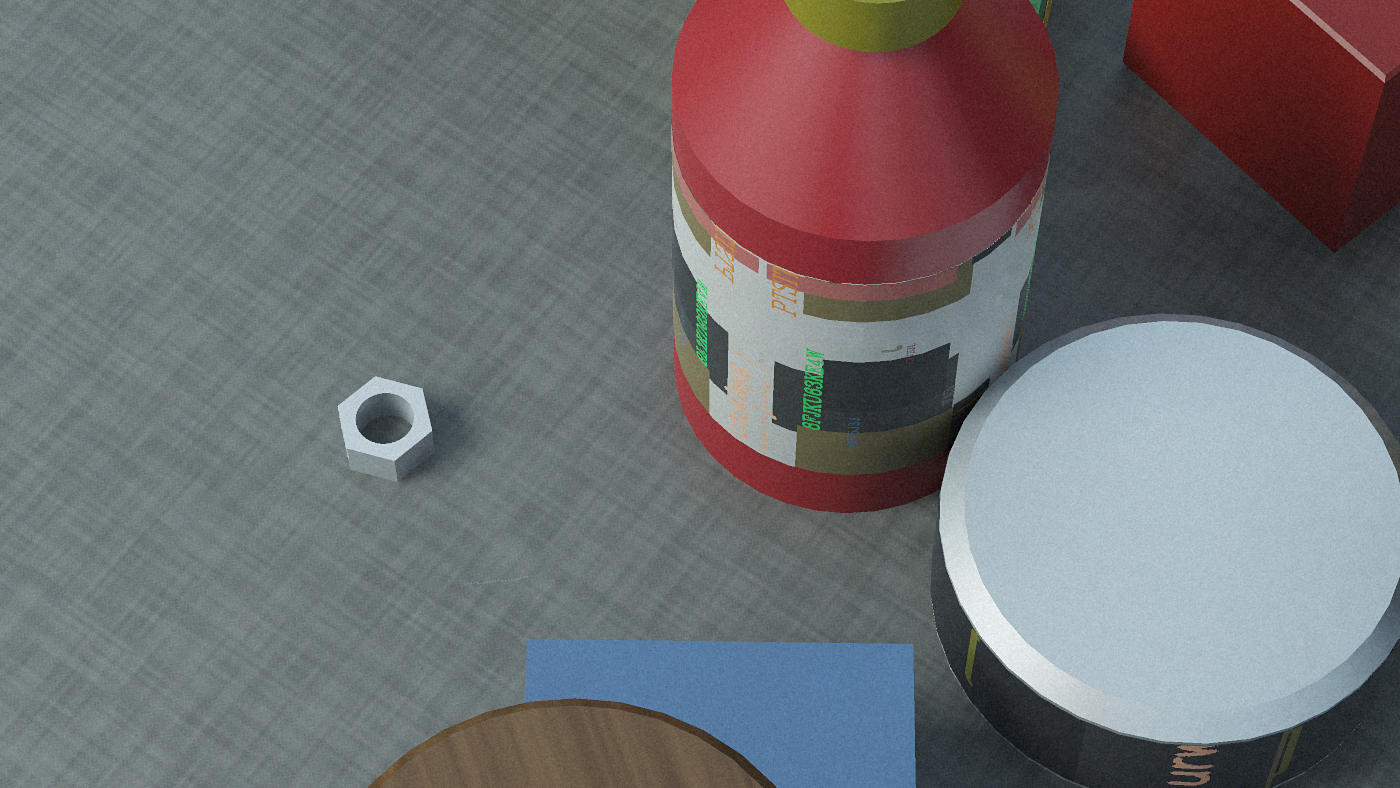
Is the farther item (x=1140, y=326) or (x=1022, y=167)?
(x=1140, y=326)

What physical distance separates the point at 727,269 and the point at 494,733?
0.486 feet

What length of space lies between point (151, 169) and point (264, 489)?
7.6cm

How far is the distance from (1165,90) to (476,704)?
0.611 ft

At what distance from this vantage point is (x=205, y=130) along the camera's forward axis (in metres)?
0.70

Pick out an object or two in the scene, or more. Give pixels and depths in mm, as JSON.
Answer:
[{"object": "can", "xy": [1170, 556], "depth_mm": 612}]

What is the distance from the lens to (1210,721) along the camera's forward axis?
23.54 inches

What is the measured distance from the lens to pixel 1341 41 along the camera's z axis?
637mm

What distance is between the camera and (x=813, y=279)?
1.924 ft

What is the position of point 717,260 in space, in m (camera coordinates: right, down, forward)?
(0.003, -0.023, 0.600)

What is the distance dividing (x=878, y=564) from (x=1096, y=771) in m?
0.06

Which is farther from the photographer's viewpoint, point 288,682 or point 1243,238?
point 1243,238

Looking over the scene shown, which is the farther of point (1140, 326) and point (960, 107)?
point (1140, 326)

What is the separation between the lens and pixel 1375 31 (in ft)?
2.09

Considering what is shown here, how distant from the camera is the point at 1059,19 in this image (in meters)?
0.71

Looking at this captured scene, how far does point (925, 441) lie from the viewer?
2.093 feet

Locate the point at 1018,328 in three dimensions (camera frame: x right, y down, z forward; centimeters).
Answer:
(5.7, -1.2, 63.7)

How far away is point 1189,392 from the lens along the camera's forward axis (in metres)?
0.63
